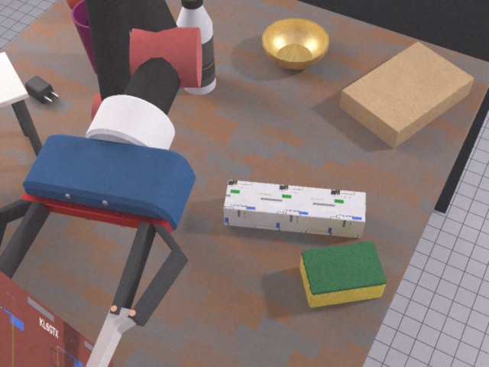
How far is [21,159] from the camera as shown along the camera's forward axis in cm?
90.3

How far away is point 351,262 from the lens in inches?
29.57

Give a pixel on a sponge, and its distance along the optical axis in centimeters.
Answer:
[341, 274], 74.2 centimeters

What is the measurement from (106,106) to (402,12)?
1016 mm

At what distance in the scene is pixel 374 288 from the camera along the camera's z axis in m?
0.743

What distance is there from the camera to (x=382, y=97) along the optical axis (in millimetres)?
921

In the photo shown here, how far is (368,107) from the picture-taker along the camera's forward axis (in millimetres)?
909

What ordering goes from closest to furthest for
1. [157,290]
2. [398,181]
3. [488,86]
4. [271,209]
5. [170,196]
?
1. [157,290]
2. [170,196]
3. [271,209]
4. [398,181]
5. [488,86]

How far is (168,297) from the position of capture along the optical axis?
0.768 meters

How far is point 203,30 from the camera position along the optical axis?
0.888 meters

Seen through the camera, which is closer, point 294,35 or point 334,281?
point 334,281

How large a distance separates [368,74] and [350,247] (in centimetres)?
30.9

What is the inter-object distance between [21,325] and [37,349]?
0.075 feet

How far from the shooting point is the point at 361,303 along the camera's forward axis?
760mm

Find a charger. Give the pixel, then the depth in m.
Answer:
(40,89), 0.950 m

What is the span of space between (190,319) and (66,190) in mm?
304

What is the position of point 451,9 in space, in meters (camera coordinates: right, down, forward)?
(0.428, -0.359, 1.317)

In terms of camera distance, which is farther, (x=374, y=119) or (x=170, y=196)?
(x=374, y=119)

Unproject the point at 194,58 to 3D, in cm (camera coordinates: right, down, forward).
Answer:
(-4.4, -11.0, 56.0)
